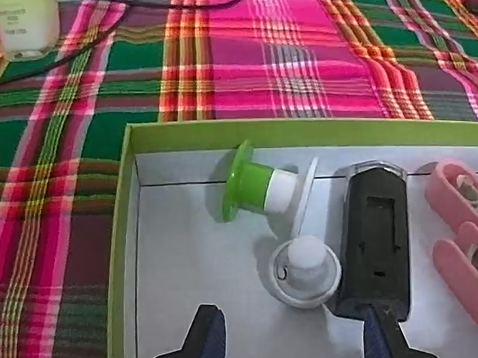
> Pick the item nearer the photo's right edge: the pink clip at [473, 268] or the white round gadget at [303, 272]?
the pink clip
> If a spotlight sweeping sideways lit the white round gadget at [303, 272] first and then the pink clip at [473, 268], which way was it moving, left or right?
right
